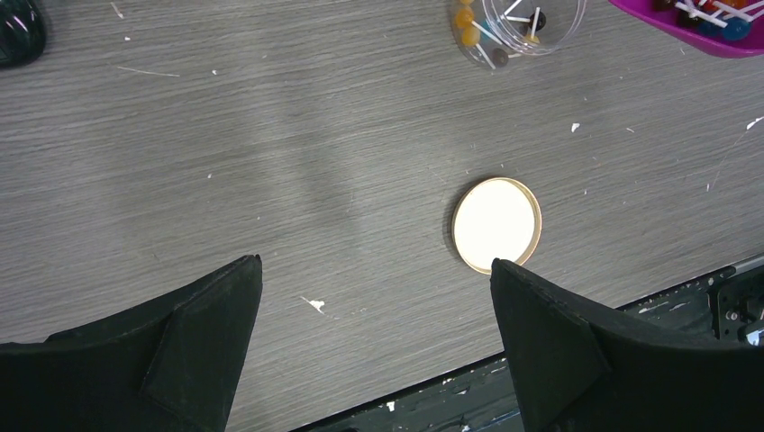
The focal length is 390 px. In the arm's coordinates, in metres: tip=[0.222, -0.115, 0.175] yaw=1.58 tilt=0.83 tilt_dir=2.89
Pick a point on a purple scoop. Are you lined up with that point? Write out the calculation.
Purple scoop: pixel (743, 49)
Spot straight below the gripper: (320, 224)
Error right in the picture ≈ 0.221 m
Error up in the picture ≈ 0.109 m
Picture right, in the arm's axes = (cos(yaw), sin(yaw)) = (cos(1.58), sin(1.58)) = (-0.009, 1.000)
Picture up, in the arm's axes = (-sin(yaw), cos(yaw)) = (-1.000, -0.009)
Move = error right * picture right + error up * picture up = 0.221 * (-0.009, 1.000) + 0.109 * (-1.000, -0.009) = (-0.111, 0.220) m
Goal = tip + move = (0.222, -0.115) + (-0.111, 0.220) = (0.111, 0.105) m
Length of the move = sqrt((-0.111)^2 + 0.220^2) = 0.246 m
Lined up (within 0.02 m)? 0.246 >= 0.02, so no
